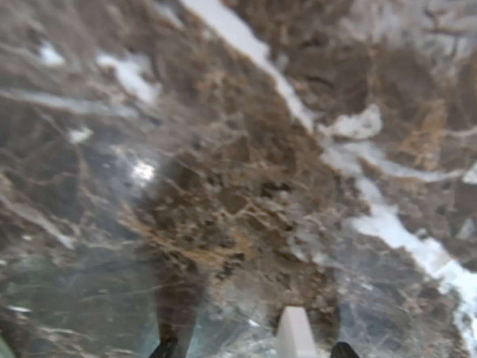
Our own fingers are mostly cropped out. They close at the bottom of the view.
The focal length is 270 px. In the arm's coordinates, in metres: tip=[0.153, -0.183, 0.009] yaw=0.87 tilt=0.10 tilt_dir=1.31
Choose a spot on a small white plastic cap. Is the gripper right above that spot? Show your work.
Small white plastic cap: at (296, 351)
Where the gripper would land: (251, 351)
Gap right in the picture ≈ 0.011 m
Gap up in the picture ≈ 0.017 m
Picture right, in the arm's axes = (cos(yaw), sin(yaw)) = (cos(0.87), sin(0.87)) = (0.645, 0.764)
Picture up, in the arm's axes = (-sin(yaw), cos(yaw)) = (-0.764, 0.645)
Move = gap right × picture right + gap up × picture up = 0.011 × (0.645, 0.764) + 0.017 × (-0.764, 0.645) = (-0.006, 0.019) m
Goal = tip + move = (0.153, -0.183) + (-0.006, 0.019) = (0.147, -0.164) m
Distance to move = √((-0.006)² + 0.019²) = 0.01992 m
Lined up (within 0.02 m)? 0.01992 < 0.02, so yes
